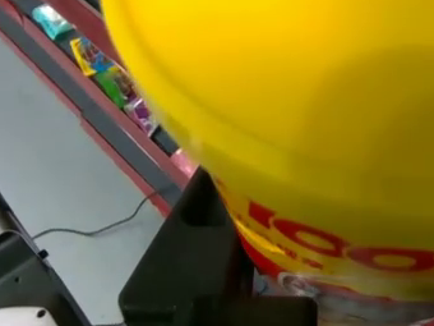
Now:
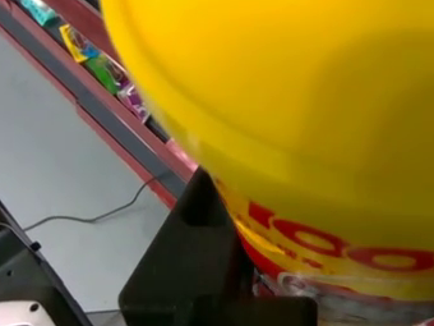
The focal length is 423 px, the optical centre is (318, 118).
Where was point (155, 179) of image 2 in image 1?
[157, 193]
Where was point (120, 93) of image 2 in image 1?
[127, 107]
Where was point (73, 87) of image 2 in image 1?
[79, 100]
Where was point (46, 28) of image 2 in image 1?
[57, 43]
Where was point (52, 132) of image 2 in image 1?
[56, 144]
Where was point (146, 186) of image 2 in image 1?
[147, 200]
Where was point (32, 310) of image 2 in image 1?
[39, 315]
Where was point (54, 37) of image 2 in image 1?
[64, 51]
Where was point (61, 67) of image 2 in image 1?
[69, 80]
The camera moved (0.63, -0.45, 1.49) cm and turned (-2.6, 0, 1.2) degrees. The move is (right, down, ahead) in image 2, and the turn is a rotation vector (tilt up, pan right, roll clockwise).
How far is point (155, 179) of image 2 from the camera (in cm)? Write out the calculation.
Same point in image 1: (157, 193)
Lens distortion: small
With the camera's turn undone = (157, 193) rotated by (2.6, 0, -1.2) degrees = (160, 177)
Disparity in x = 160 - 155 = 5 px, too small to triangulate
Estimated depth ≈ 119.5 cm
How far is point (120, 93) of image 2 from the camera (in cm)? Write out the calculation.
Same point in image 1: (127, 107)
Lens distortion: small
With the camera's turn undone = (127, 107) rotated by (2.6, 0, -1.2) degrees = (126, 92)
Disparity in x = 126 - 120 = 6 px, too small to triangulate
Estimated depth ≈ 86.9 cm
